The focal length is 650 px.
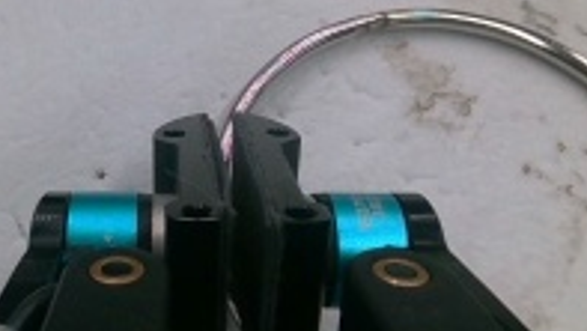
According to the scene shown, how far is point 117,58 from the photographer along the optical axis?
122 millimetres

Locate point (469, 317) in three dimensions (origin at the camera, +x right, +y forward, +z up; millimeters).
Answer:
(17, 69, -15)

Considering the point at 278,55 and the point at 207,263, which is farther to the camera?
the point at 278,55

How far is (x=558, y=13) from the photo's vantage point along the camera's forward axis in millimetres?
147

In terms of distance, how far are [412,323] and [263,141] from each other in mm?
37

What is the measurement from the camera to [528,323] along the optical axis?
0.382 ft

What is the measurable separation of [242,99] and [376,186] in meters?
0.029

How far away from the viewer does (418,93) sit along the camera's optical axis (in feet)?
0.432

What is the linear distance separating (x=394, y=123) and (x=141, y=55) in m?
0.050

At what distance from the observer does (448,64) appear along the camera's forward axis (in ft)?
0.447

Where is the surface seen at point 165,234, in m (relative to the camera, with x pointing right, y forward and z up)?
(-0.015, 0.076, -0.008)

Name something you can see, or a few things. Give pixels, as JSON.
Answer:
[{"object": "ring", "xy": [576, 90]}]

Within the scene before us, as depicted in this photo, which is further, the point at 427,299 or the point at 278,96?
the point at 278,96

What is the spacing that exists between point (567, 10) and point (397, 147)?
0.172 ft

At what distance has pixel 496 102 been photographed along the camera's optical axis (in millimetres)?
134

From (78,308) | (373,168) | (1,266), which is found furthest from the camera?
(373,168)

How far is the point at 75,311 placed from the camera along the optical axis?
0.198ft

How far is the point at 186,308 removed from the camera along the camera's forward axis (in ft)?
0.251
